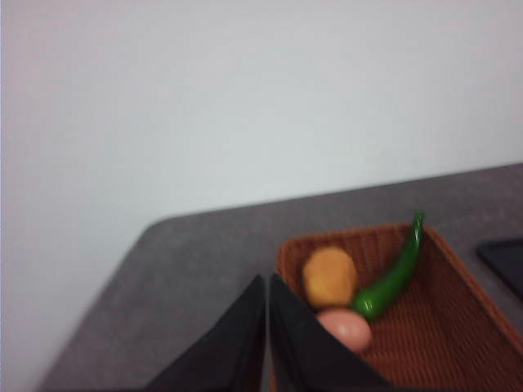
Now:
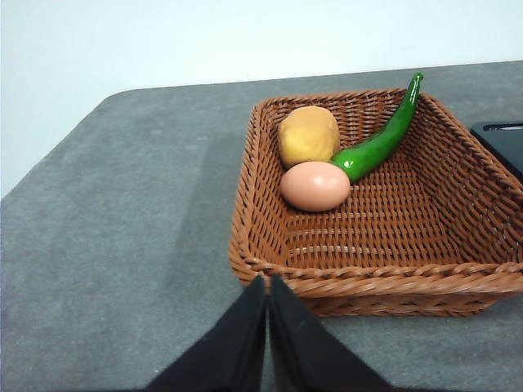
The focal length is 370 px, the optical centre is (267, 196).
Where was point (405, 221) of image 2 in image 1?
[425, 362]
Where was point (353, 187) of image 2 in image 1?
[374, 327]
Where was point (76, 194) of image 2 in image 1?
[127, 341]
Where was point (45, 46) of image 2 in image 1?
[94, 190]
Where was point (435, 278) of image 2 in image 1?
out of view
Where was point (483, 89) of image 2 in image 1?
[485, 200]
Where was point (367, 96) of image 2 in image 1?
[377, 233]
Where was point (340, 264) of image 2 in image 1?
out of view
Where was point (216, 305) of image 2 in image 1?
out of view
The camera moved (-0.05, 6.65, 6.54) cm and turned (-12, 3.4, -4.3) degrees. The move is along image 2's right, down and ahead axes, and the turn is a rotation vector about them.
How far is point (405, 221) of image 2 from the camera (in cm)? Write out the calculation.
Match in image 1: (425, 362)
Lens distortion: small
Corrected for the turn = (425, 362) rotated by (12, -3.4, 4.3) degrees = (381, 283)
Disparity in y = 283 − 221 = 62 px
Pixels from centre = 283 − 196 = 87 px
Depth = (focal length × move down − pixels from centre × move ahead) / disparity = (370 × 6.65 − 87 × 6.54) / 62 = (2460.5 − 568.98) / 62 = 1891.52 / 62 = 30.5 cm
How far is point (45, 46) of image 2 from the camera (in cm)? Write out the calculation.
Match in image 1: (94, 190)
Lens distortion: small
Corrected for the turn = (94, 190) rotated by (12, -3.4, 4.3) degrees = (65, 95)
Disparity in y = 95 − 46 = 49 px
Pixels from centre = 95 − 196 = -101 px
Depth = (focal length × move down − pixels from centre × move ahead) / disparity = (370 × 6.65 − (-101) × 6.54) / 49 = (2460.5 − (-660.54)) / 49 = 3121.04 / 49 = 63.7 cm
